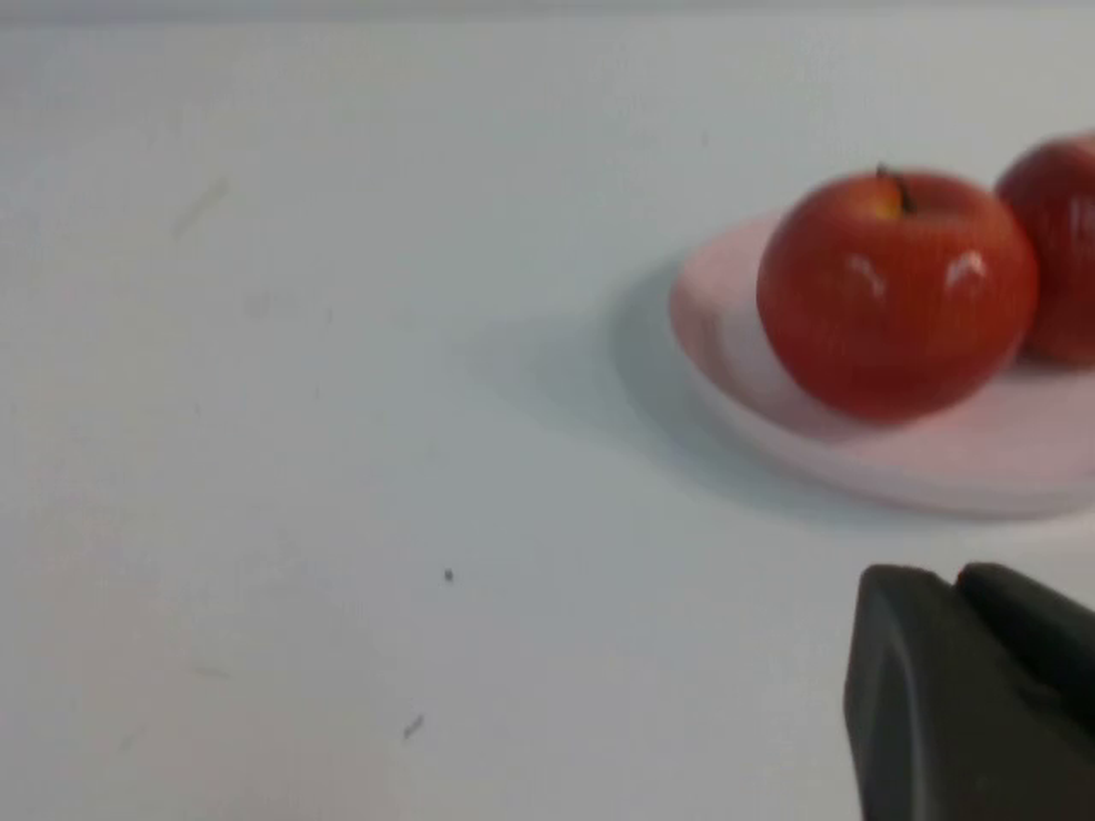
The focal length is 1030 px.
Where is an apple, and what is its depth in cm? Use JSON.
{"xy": [899, 277], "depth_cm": 29.0}
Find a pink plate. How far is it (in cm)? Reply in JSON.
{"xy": [1010, 452], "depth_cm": 32.3}
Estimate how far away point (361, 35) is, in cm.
65.8
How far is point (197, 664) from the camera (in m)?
0.265
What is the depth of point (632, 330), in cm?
38.6
